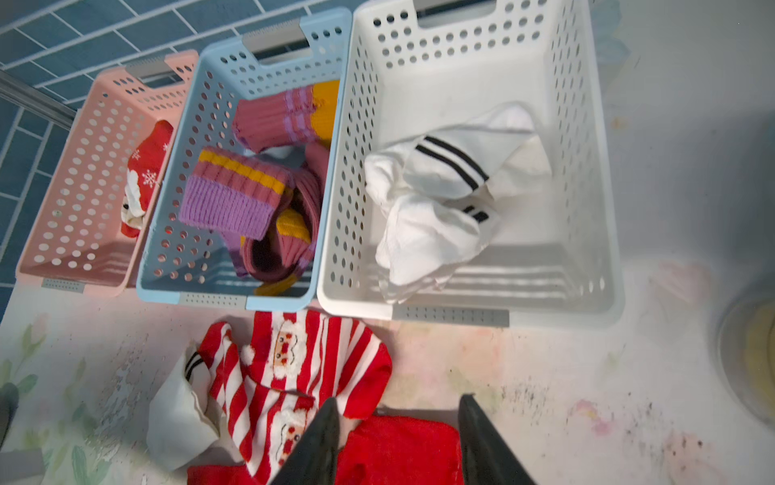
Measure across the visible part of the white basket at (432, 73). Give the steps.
True size ≈ 21.2 cm
Edges: (335, 163), (608, 163)
Size in the image = 608 - 335 = 273 px
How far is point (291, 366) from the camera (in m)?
0.300
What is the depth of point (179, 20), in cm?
40.0
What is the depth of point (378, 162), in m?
0.267
